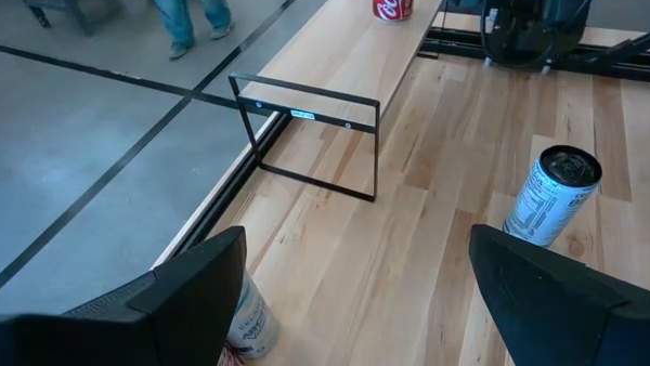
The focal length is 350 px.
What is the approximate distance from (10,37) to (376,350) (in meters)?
3.92

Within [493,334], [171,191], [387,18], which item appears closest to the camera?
[493,334]

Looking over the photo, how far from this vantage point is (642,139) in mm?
548

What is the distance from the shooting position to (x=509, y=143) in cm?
56.8

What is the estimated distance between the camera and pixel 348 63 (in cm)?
49.7

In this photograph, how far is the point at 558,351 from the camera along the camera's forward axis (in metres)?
0.07

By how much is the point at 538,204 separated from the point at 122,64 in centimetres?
284.4

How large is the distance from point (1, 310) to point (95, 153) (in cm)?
85.4

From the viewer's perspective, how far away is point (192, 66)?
2.40 metres

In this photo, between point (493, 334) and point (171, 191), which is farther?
point (171, 191)

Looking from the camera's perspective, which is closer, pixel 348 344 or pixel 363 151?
pixel 348 344

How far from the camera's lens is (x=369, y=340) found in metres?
0.40

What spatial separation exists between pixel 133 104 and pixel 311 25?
199.2 cm

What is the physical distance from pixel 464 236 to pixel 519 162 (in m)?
0.17

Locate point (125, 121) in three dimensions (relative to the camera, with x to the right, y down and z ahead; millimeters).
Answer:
(-1182, -362, 2066)

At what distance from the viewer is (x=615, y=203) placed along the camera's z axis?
18.89 inches

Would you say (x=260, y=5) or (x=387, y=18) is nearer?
(x=387, y=18)

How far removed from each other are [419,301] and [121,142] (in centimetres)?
201.2

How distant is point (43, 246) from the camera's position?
1.55 meters

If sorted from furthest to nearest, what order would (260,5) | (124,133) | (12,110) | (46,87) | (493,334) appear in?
(260,5) > (46,87) > (12,110) > (124,133) > (493,334)

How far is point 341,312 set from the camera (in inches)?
16.57

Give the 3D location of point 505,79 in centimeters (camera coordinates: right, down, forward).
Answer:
(34.9, -20.1, 67.2)

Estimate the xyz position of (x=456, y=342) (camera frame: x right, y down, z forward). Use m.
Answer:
(0.147, 0.178, 0.387)
